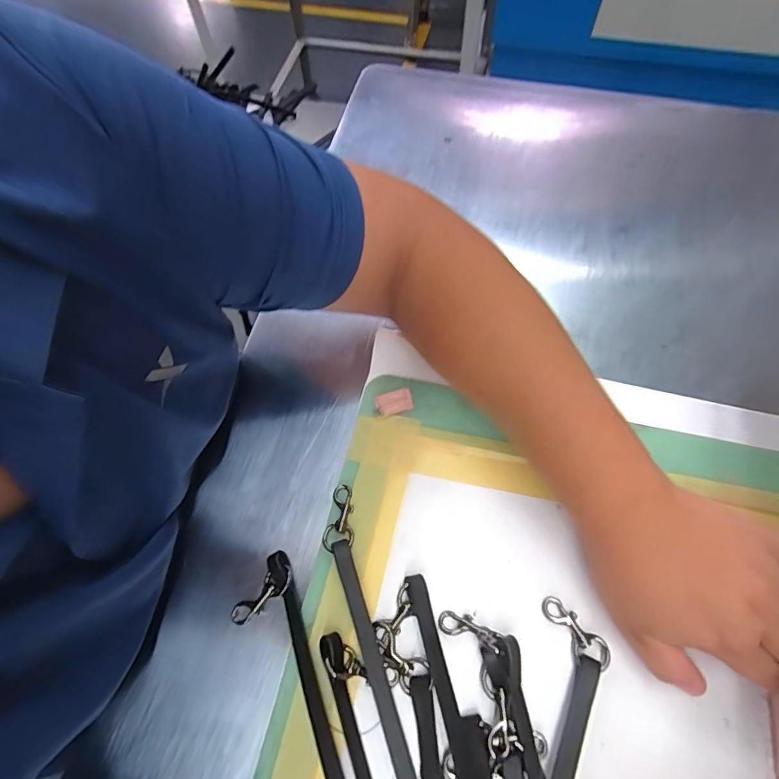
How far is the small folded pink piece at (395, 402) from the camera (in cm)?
39.5
